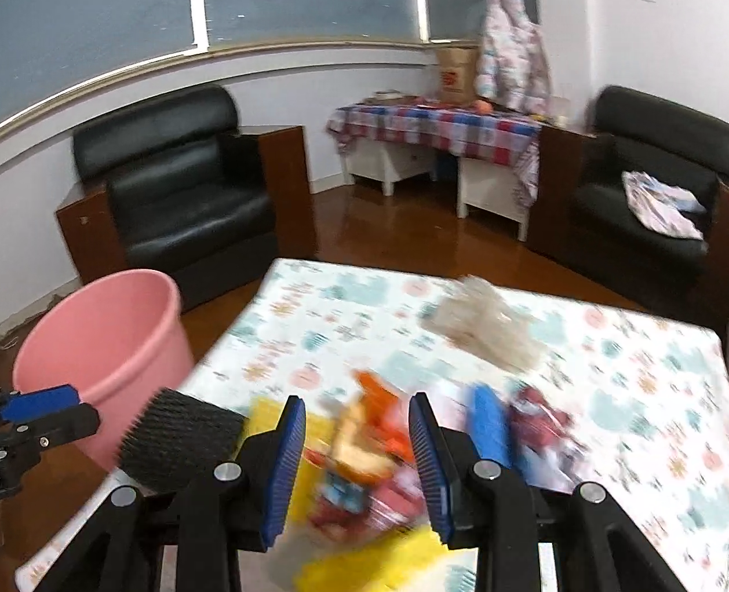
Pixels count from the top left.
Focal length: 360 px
Input: How far does the camera sit from point (554,355) in centimeters?
Output: 27.7
Input: Point (570,241) is how far from the camera in centimeters?
Output: 121.3
Input: Who's closer to the camera, point (285,14) or the desk at pixel (651,385)?
Output: desk at pixel (651,385)
